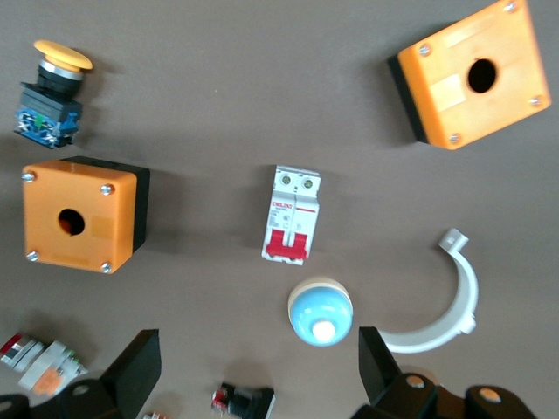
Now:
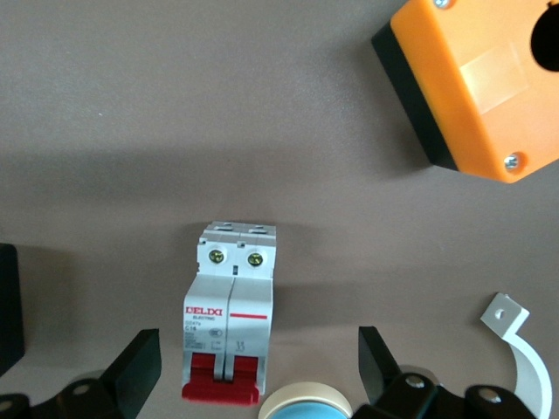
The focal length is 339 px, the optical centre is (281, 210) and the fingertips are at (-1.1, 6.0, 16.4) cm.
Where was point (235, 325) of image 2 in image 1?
[297, 214]
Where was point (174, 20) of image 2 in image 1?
[268, 37]
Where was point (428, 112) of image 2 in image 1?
[414, 108]
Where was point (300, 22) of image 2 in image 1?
[345, 45]
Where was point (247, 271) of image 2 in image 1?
[302, 190]
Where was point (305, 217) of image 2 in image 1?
[335, 167]
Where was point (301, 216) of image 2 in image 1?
[333, 167]
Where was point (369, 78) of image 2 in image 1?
[383, 84]
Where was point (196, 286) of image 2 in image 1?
[276, 194]
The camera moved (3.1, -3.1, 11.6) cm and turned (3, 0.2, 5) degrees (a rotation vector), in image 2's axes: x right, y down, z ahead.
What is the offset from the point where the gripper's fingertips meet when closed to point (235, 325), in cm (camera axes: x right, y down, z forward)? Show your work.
Same point in image 1: (297, 214)
Lens distortion: small
Corrected for the turn = (297, 214) rotated by (-3, -0.2, -5) degrees = (297, 230)
Shift in y = 230 - 325 = -95 px
Pixels from centre = 230 - 210 = 20 px
Depth = (focal length * move down - pixels from centre * move ahead) / shift = (339 * (-3.1) - 20 * 11.6) / (-95) = (-1050.9 - 232) / (-95) = -1282.9 / (-95) = 13.5 cm
Right of the camera = (x - centre x) * depth / focal length = (235 - 281) * 13.5 / 339 = -1.8 cm
Down from the camera = (y - centre y) * depth / focal length = (325 - 210) * 13.5 / 339 = 4.6 cm
Offset = (right, down, depth) - fingertips = (-1.8, 4.6, 13.5) - (-1.1, 6.0, 16.4) = (-0.7, -1.4, -2.9) cm
Between the fingers? maybe
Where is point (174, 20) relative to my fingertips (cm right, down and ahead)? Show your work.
Same point in image 1: (268, 37)
Lens distortion: small
Corrected for the turn = (268, 37) rotated by (-3, -0.2, -5) degrees = (253, 61)
Shift in x = 253 - 174 = 79 px
Pixels from centre = 253 - 281 = -28 px
Depth = (focal length * move right - pixels from centre * move ahead) / shift = (339 * 3.1 - (-28) * 11.6) / 79 = (1050.9 - (-324.8)) / 79 = 1375.7 / 79 = 17.4 cm
Right of the camera: about -5.6 cm
Down from the camera: about -9.9 cm
Offset = (right, down, depth) - fingertips = (-5.6, -9.9, 17.4) - (-1.1, 6.0, 16.4) = (-4.5, -15.9, 1.0) cm
Between the fingers? no
